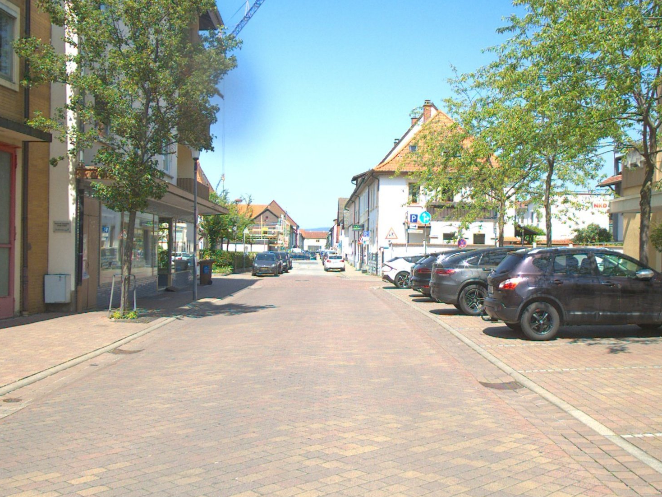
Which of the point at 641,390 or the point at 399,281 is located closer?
the point at 641,390

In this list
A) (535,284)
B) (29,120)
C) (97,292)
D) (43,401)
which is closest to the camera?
(43,401)

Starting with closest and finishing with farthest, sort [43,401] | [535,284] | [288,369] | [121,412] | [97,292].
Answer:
[121,412] → [43,401] → [288,369] → [535,284] → [97,292]

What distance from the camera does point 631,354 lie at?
10.9 metres

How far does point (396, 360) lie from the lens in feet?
34.9

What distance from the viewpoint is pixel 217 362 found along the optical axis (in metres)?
10.3

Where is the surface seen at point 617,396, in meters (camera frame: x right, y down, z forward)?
(3.17, 1.56, 7.94)

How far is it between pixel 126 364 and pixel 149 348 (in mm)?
1912

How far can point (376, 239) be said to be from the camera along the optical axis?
2022 inches

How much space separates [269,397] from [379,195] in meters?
41.8

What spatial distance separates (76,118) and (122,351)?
287 inches

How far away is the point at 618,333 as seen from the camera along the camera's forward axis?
44.2ft

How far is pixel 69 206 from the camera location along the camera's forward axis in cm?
1727

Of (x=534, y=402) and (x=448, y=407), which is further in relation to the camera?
(x=534, y=402)

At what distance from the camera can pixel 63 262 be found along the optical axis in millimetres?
17273

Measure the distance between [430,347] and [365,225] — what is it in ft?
168

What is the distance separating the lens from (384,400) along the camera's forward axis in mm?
7632

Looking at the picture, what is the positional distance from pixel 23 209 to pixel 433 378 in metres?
10.8

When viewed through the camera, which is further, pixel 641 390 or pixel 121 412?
pixel 641 390

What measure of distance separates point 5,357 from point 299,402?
5.29 meters

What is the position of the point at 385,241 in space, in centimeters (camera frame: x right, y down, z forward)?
(370, -43, 4885)

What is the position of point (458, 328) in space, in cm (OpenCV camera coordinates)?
(261, 156, 1481)

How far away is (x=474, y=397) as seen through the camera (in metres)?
7.99
